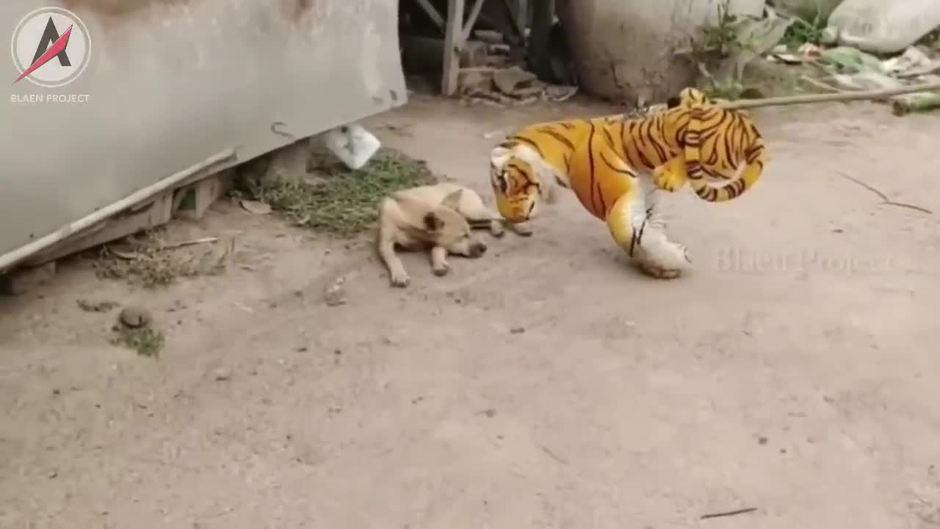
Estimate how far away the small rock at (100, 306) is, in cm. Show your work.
Opposite edges: (76, 303), (119, 305)
Physical size: about 9.8 cm
Size in the image = sqrt((119 - 76)^2 + (305 - 303)^2) = 43 px
Focal length: about 1020 px
Distance from the camera = focal length * physical size / size in the image = 1020 * 9.8 / 43 = 232.5 cm
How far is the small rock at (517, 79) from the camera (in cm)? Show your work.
Opposite edges: (491, 79), (537, 79)
Physical size: about 19.9 cm
Size in the image = 537 - 491 = 46 px
Distance from the camera = focal length * physical size / size in the image = 1020 * 19.9 / 46 = 441.3 cm
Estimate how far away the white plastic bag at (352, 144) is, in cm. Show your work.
Opposite edges: (328, 131), (366, 164)
Physical size: about 16.0 cm
Size in the image = sqrt((366 - 328)^2 + (164 - 131)^2) = 50 px
Distance from the camera = focal length * physical size / size in the image = 1020 * 16.0 / 50 = 326.4 cm
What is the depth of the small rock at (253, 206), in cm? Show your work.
Opposite edges: (240, 205), (271, 209)
Physical size: about 9.0 cm
Size in the image = sqrt((271 - 240)^2 + (209 - 205)^2) = 31 px
Distance from the camera = focal length * physical size / size in the image = 1020 * 9.0 / 31 = 296.1 cm
